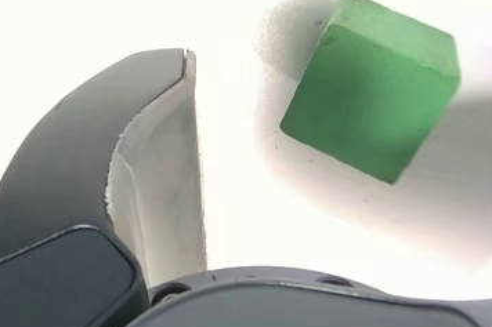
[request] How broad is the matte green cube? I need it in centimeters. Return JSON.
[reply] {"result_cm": 3.9}
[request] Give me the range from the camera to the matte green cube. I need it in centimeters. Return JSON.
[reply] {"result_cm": 15.2}
